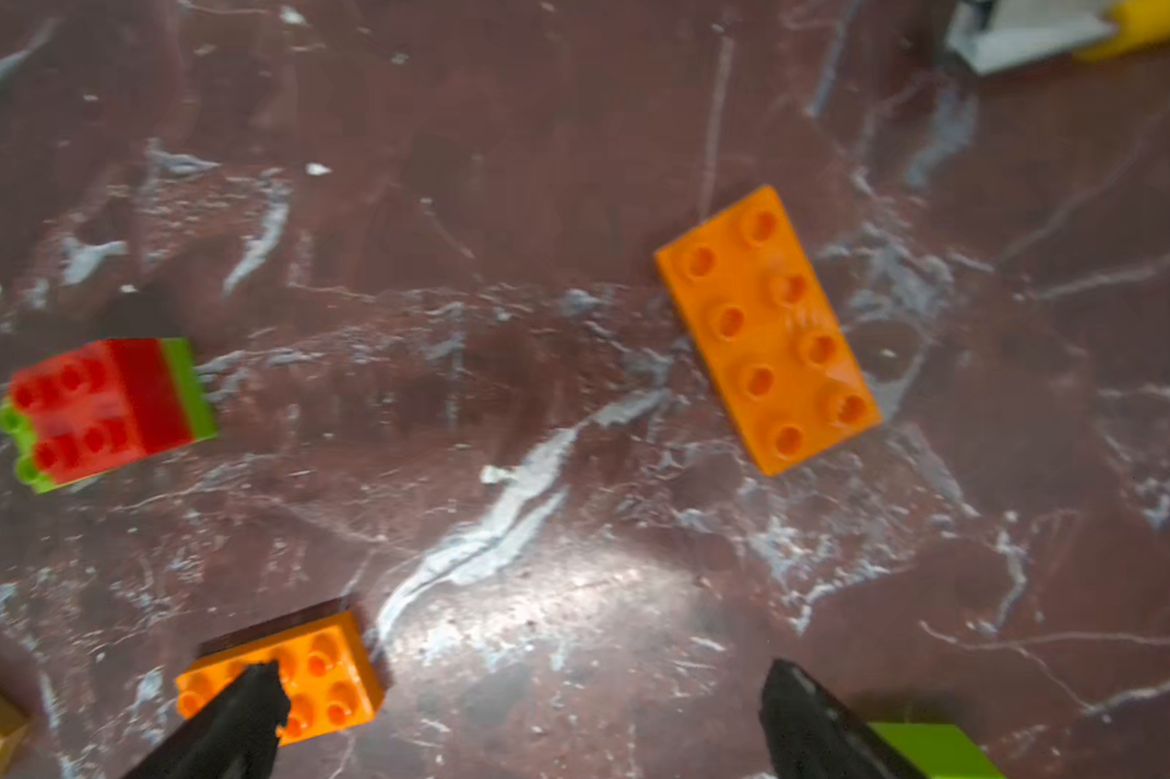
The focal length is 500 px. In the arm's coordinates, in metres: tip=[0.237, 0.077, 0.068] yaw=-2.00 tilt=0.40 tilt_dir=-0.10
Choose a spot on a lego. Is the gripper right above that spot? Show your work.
Lego: pixel (739, 275)
Where the gripper would land: (548, 560)
Error right in the picture ≈ 0.050 m
Error up in the picture ≈ 0.079 m
Picture right, in the arm's axes = (cos(yaw), sin(yaw)) = (cos(-2.00), sin(-2.00)) = (-0.416, -0.909)
Picture up, in the arm's axes = (-sin(yaw), cos(yaw)) = (0.909, -0.416)
Move = error right × picture right + error up × picture up = 0.050 × (-0.416, -0.909) + 0.079 × (0.909, -0.416) = (0.051, -0.078) m
Goal = tip + move = (0.237, 0.077) + (0.051, -0.078) = (0.288, -0.001) m
Distance to move = √(0.051² + (-0.078)²) = 0.093 m
Lined up (within 0.02 m)? 0.093 ≥ 0.02, so no
